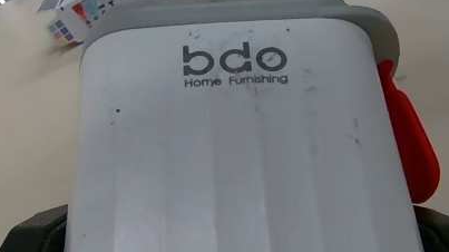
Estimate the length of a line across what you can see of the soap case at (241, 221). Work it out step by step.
Real size ≈ 5.8 cm
Opposite edges: (67, 231), (413, 213)
Size in pixels = √((413 − 67)² + (231 − 213)²) = 346 px
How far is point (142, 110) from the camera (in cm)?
7.8
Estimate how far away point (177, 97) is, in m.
0.078
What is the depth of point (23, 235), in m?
0.076
